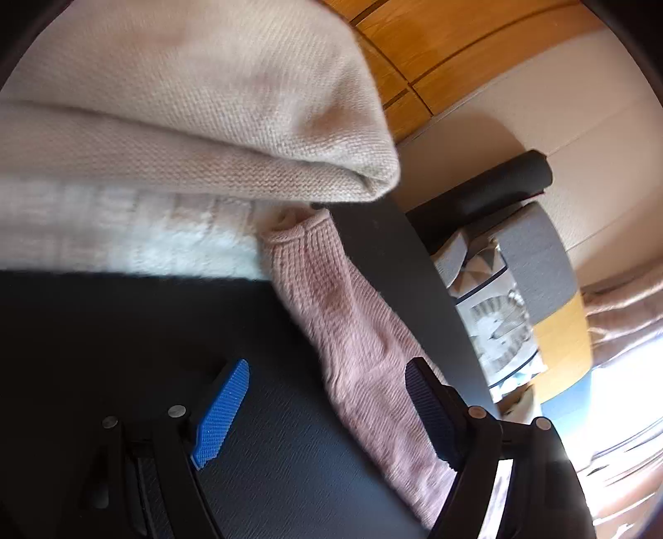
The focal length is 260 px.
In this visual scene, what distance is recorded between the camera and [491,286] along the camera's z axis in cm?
62.4

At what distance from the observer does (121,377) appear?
0.08 metres

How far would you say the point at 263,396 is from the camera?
0.13 m

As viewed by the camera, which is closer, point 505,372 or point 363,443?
point 363,443

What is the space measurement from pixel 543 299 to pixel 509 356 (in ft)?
0.81

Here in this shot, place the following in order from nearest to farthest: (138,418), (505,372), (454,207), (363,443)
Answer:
1. (138,418)
2. (363,443)
3. (505,372)
4. (454,207)

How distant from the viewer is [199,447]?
0.186 ft

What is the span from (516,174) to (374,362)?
35.24 inches

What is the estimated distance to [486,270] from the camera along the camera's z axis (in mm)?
635

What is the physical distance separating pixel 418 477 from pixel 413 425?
5.1cm

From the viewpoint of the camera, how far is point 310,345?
16.5 centimetres

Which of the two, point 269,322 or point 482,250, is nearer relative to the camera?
point 269,322

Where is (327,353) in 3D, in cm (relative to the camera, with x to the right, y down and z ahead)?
(0.1, 3.7, 14.4)

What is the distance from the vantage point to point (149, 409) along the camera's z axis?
0.08 m

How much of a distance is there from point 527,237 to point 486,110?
571 millimetres

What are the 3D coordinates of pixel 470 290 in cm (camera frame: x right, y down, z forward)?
(40.9, 0.6, 63.9)

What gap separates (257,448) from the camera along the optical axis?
0.11m
